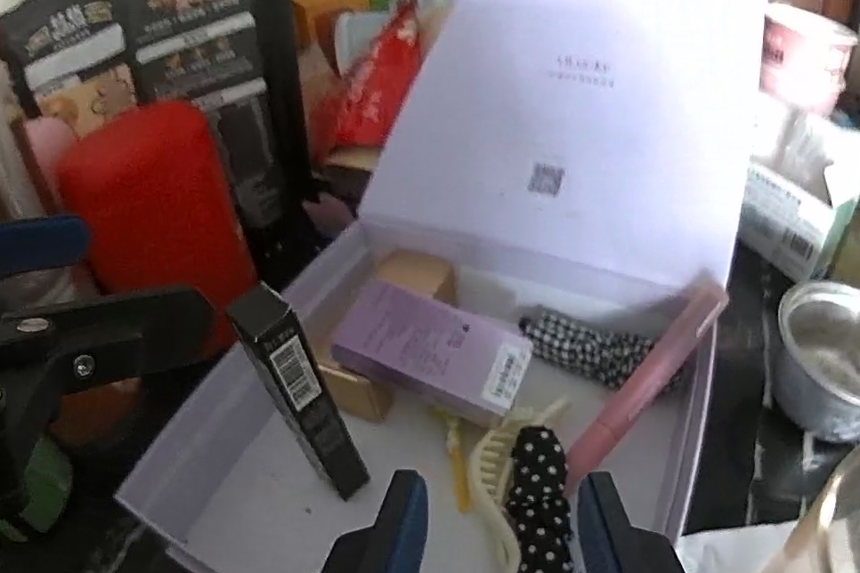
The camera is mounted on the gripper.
If I poke the pink tube on its right side, will it slide toward the centre of the photo?
=> yes
Which side of the pink tube would you tap to send it toward the middle of the picture, right or left?
=> right
